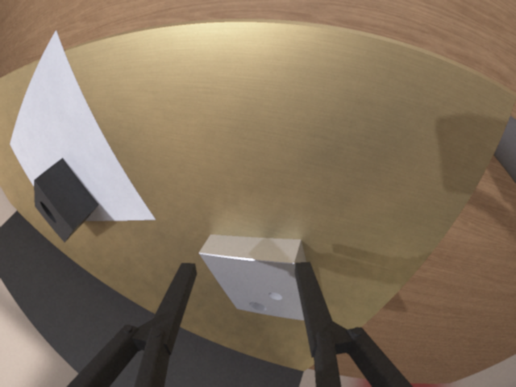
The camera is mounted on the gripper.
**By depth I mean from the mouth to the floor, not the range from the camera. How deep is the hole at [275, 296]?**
0.3 cm

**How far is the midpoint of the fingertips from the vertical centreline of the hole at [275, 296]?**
7.7 cm

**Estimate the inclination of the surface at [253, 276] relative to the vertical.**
90°

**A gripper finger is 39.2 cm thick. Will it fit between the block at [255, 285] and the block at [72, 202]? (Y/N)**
N

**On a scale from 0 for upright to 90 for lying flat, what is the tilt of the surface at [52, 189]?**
0°

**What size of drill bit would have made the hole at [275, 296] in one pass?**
1.4 cm

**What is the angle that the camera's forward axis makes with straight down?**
43°

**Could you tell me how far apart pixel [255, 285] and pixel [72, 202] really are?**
25.7 cm

